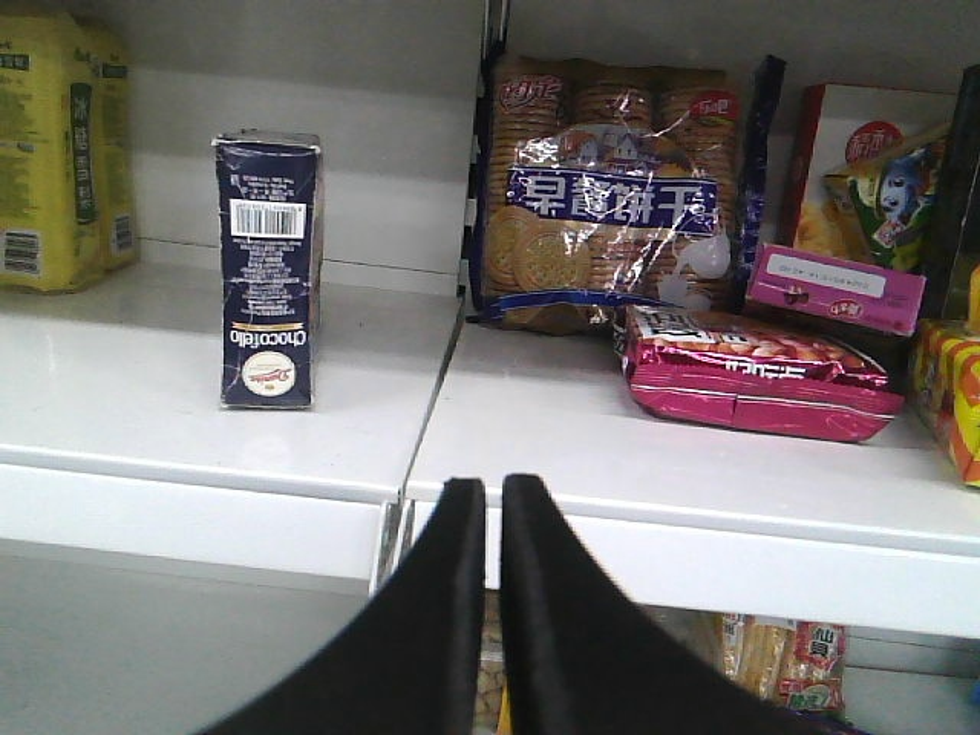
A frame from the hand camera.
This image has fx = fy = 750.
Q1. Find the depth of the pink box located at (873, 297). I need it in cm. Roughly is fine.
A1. Relative to the camera, the pink box located at (873, 297) sits at a depth of 41 cm.

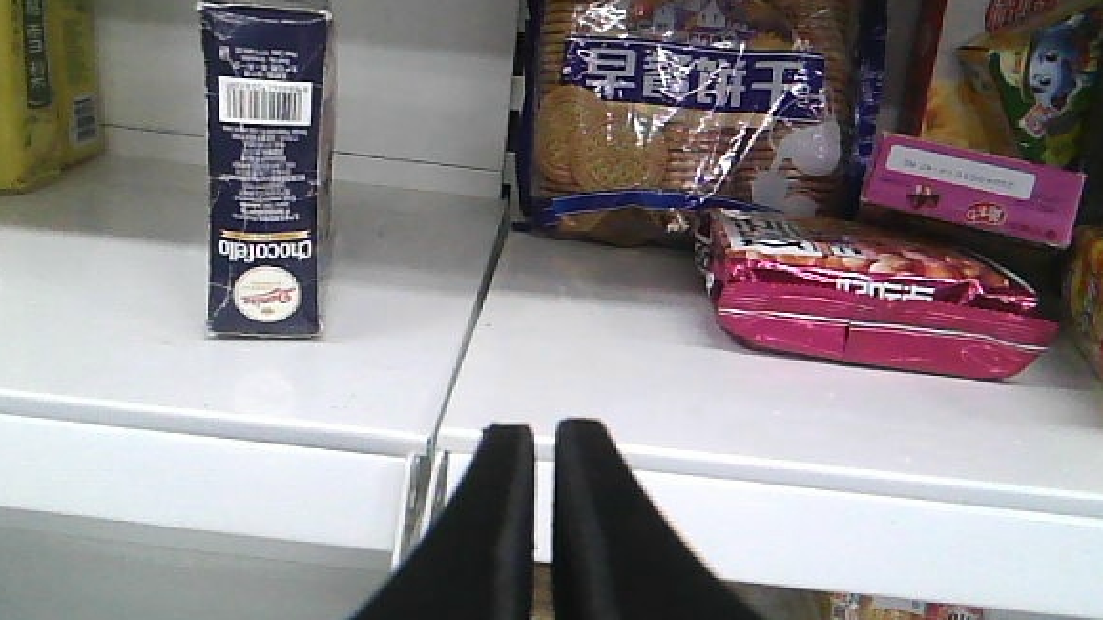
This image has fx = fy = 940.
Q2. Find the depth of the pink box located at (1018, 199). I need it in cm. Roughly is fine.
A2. Relative to the camera, the pink box located at (1018, 199) sits at a depth of 41 cm.

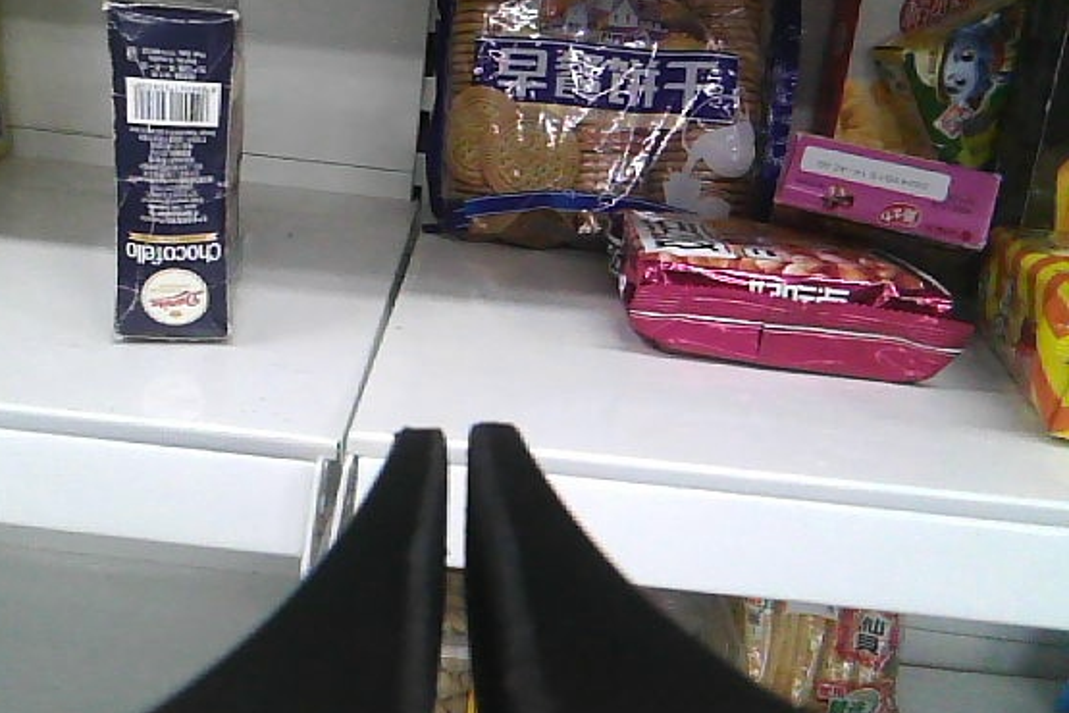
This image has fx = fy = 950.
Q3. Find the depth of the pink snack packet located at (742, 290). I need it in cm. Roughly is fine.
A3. Relative to the camera, the pink snack packet located at (742, 290) sits at a depth of 36 cm.

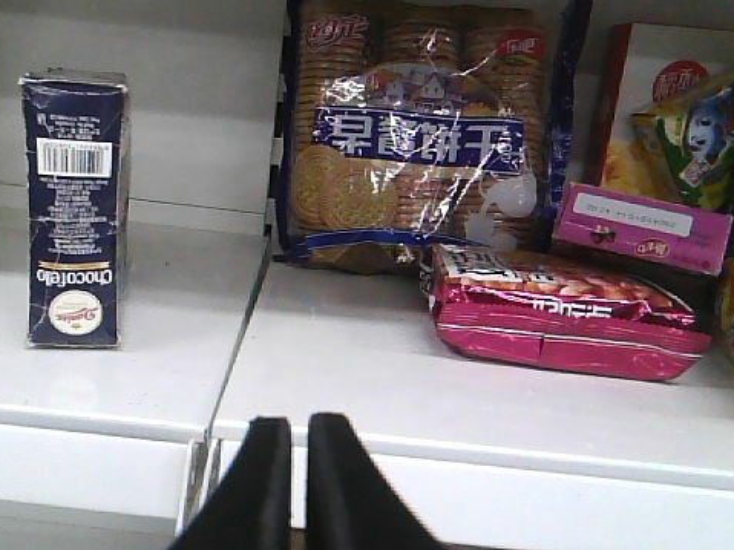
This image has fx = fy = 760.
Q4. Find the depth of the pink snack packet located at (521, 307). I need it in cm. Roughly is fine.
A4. Relative to the camera, the pink snack packet located at (521, 307) sits at a depth of 36 cm.

